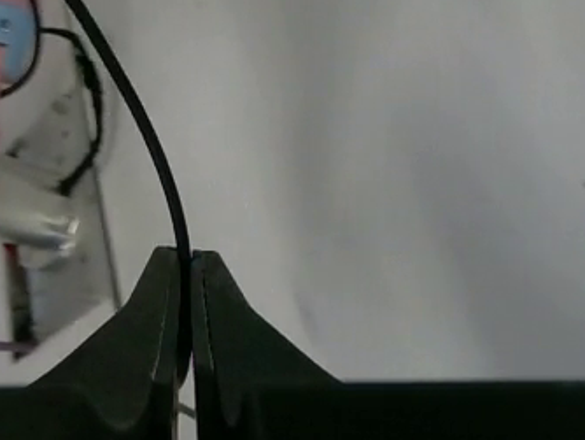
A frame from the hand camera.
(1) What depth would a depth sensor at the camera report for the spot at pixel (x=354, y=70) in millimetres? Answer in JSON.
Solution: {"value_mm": 401}
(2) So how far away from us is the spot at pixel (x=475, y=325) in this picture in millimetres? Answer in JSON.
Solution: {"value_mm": 332}
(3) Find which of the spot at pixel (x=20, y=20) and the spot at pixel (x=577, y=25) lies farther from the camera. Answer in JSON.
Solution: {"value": "spot at pixel (x=577, y=25)"}
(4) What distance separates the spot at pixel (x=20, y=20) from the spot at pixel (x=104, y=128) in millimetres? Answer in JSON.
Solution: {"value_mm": 339}
